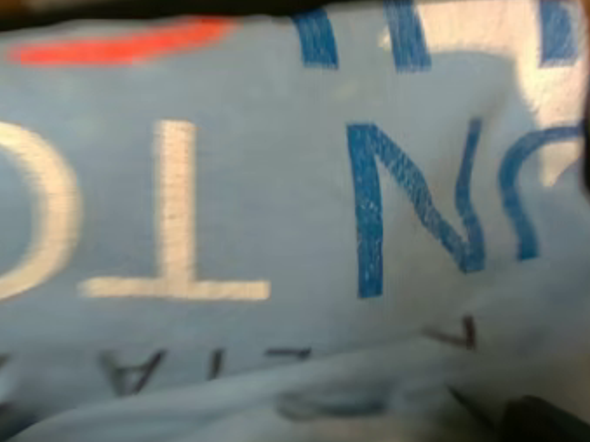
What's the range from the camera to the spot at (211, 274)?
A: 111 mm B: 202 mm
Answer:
A: 111 mm
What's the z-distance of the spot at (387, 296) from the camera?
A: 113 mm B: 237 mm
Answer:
A: 113 mm
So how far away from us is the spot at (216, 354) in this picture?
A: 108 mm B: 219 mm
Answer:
A: 108 mm
